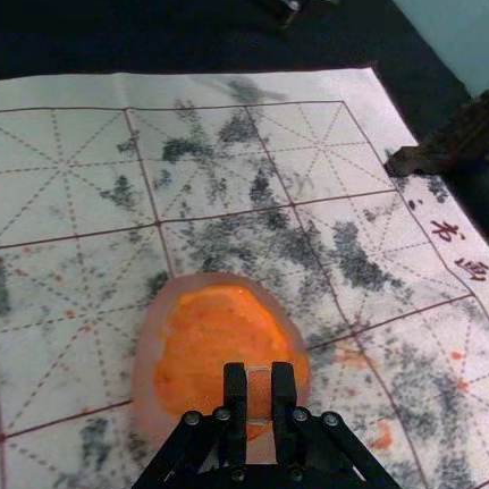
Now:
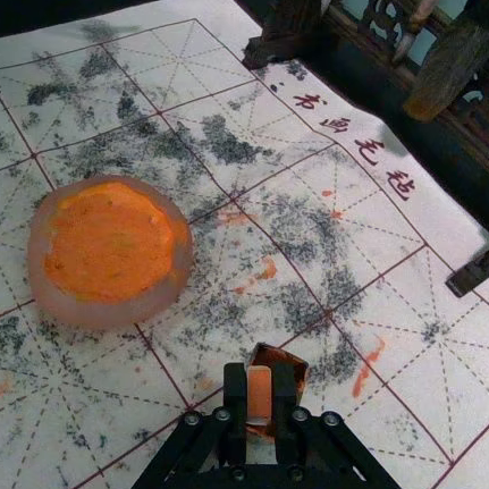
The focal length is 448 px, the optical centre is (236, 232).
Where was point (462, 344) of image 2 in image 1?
out of view
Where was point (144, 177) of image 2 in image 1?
[265, 279]
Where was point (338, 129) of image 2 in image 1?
[475, 277]
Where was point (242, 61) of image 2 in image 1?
[384, 165]
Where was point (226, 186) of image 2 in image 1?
[349, 315]
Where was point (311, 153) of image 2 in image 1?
[445, 300]
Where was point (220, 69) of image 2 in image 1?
[361, 168]
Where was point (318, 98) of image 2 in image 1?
[456, 229]
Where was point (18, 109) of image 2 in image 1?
[152, 163]
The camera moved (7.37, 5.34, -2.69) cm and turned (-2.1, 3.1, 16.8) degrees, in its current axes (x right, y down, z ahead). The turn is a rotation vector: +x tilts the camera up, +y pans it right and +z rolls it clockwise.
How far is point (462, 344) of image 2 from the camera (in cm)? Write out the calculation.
Match in image 1: out of view, so can't triangulate
Depth by eye ≈ 26.9 cm
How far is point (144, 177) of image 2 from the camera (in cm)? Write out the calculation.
Match in image 1: (265, 279)
Lens distortion: small
Without the rotation = (265, 279) rotated by (2.1, -3.1, -16.8) degrees = (251, 256)
Parallax in x = 251 - 144 = 107 px
Pixels from centre = 251 - 236 = 15 px
Depth = (focal length · move right - pixels from centre · move ahead) / parallax = (448 · 7.37 - 15 · (-2.69)) / 107 = (3301.76 - (-40.35)) / 107 = 3342.11 / 107 = 31.2 cm
